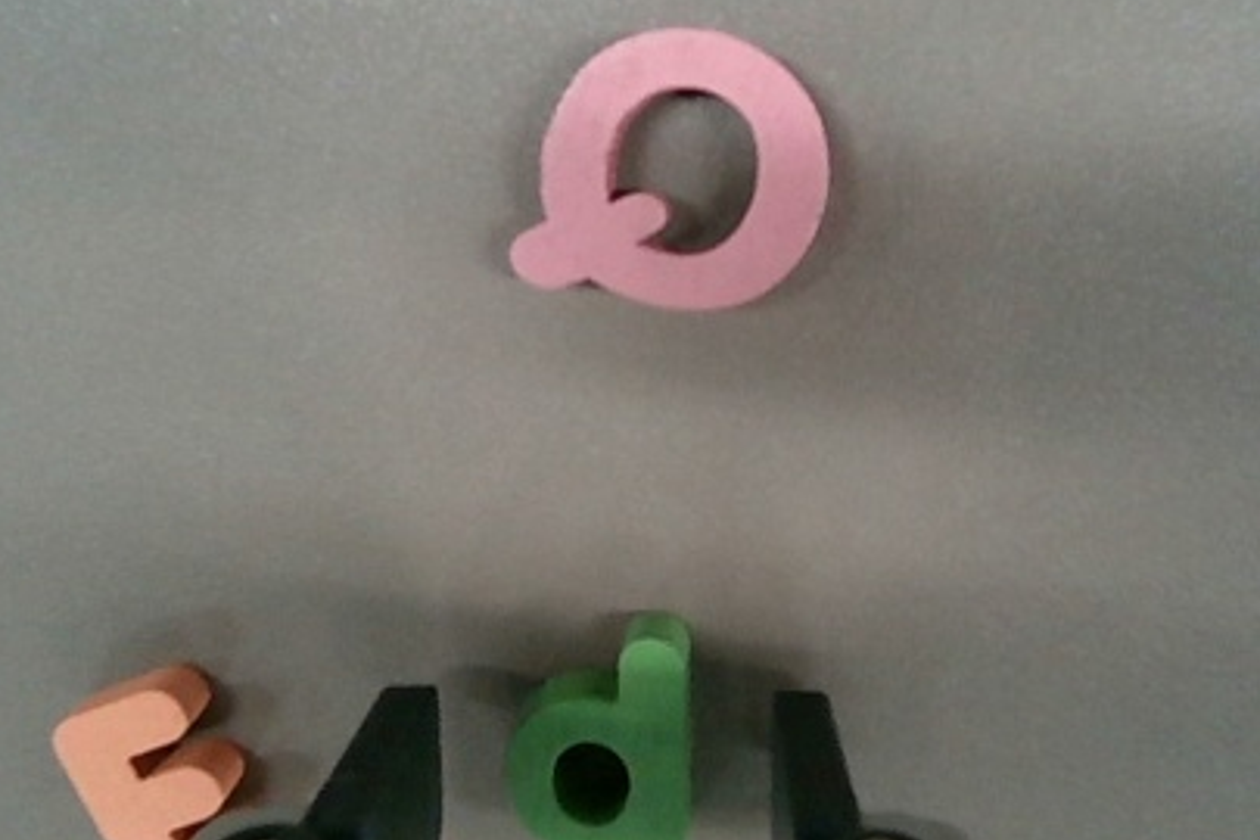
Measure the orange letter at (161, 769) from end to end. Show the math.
Actual size ≈ 2.2 cm
Edge pixels: (117, 690), (194, 828)
Size in pixels = √((194 - 117)² + (828 - 690)²) = 158 px
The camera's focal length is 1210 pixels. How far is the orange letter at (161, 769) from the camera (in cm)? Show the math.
Distance from the camera = focal length × actual size / size in pixels = 1210 × 2.2 / 158 = 16.8 cm
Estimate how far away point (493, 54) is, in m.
0.144
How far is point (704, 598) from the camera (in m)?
0.158
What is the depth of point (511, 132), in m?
0.145
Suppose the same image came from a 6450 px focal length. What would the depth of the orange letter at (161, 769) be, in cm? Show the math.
Distance from the camera = focal length × actual size / size in pixels = 6450 × 2.2 / 158 = 89.8 cm
